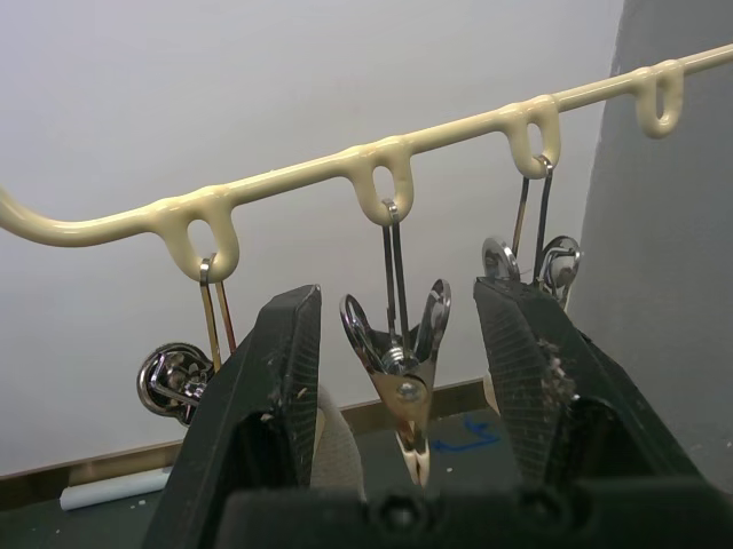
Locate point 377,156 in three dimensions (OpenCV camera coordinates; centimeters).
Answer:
(0.3, -3.4, 13.3)

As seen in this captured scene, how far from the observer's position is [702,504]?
0.164ft

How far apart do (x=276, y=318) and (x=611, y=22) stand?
0.931 m

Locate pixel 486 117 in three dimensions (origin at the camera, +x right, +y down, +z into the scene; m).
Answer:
(0.038, -0.049, 0.143)

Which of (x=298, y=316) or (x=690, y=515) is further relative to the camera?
(x=298, y=316)

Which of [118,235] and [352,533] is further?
[118,235]

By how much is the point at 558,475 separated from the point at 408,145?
0.099 m

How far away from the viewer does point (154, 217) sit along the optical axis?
0.378 ft

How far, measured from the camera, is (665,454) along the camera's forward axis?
0.063 m

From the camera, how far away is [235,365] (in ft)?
0.236

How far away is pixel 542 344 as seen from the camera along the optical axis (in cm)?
7.2

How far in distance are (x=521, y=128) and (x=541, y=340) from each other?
10.0 cm

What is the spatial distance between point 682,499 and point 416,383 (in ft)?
0.286

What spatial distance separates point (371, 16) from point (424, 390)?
0.707m

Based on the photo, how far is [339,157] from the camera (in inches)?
5.14

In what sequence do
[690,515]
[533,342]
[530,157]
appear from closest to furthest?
[690,515] → [533,342] → [530,157]

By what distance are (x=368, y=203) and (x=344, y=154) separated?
0.052 ft

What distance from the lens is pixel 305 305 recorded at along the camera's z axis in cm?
9.2

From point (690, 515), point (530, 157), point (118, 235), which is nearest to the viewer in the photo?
point (690, 515)

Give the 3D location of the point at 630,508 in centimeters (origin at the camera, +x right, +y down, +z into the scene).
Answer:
(3.0, 2.7, 5.0)

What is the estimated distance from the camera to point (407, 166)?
139mm

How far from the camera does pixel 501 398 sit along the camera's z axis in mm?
93

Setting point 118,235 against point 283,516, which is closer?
point 283,516
